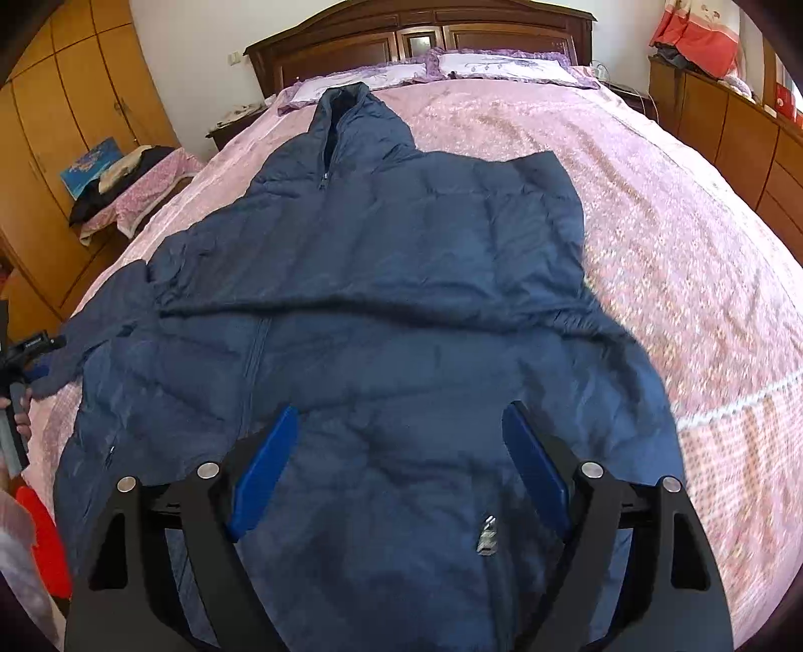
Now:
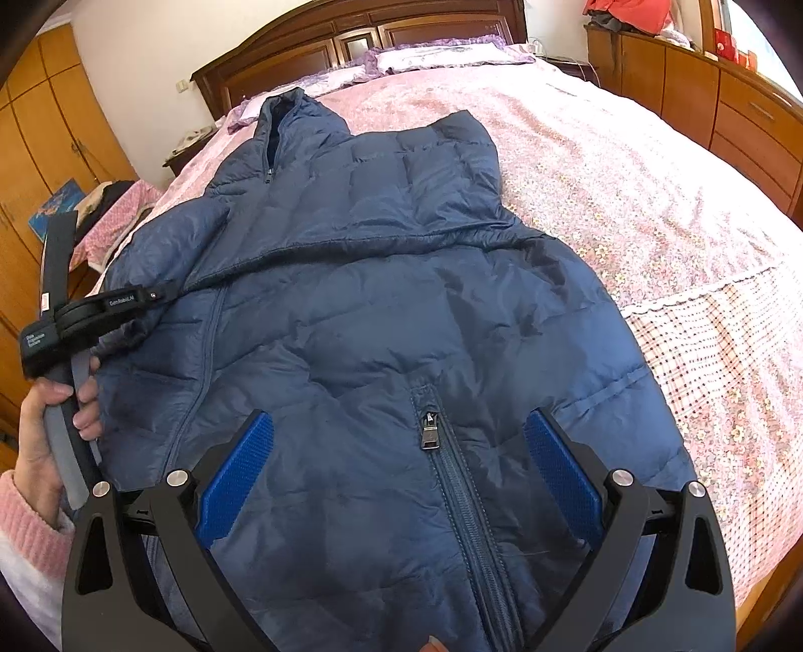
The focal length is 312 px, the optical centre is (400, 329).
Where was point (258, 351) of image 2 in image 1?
[310, 418]
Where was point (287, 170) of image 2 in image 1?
[346, 181]
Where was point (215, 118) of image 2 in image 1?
[264, 95]
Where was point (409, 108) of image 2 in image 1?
[476, 123]
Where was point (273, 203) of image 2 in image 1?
[330, 226]
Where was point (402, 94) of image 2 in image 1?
[467, 104]
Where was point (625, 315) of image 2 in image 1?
[678, 429]
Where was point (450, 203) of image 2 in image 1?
[536, 275]
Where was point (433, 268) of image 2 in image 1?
[513, 358]
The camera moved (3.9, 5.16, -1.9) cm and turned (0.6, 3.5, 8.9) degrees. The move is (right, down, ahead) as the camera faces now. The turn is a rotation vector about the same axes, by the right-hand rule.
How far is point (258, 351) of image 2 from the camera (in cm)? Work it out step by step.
In image 1: (310, 418)
Lens distortion: too large to triangulate
Depth by eye ≈ 20.1 cm
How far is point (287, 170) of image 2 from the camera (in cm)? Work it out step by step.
In image 1: (346, 181)
Lens distortion: too large to triangulate
Depth by eye ≈ 37.8 cm
